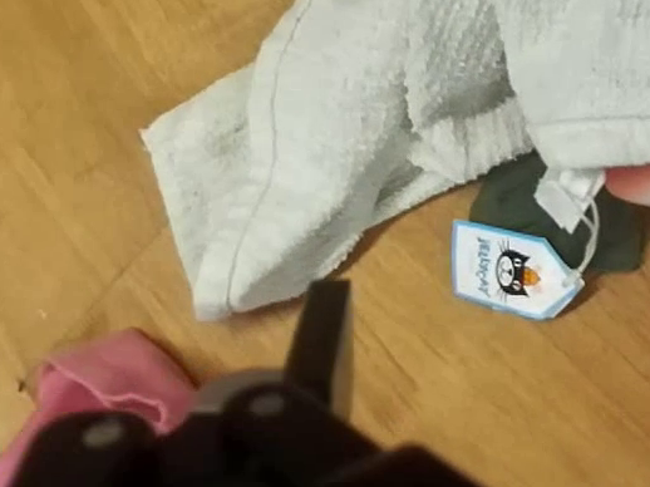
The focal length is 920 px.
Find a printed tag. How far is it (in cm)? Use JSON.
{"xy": [510, 272], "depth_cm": 34.4}
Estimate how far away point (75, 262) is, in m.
0.43
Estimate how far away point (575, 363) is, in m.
0.35
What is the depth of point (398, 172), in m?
0.36
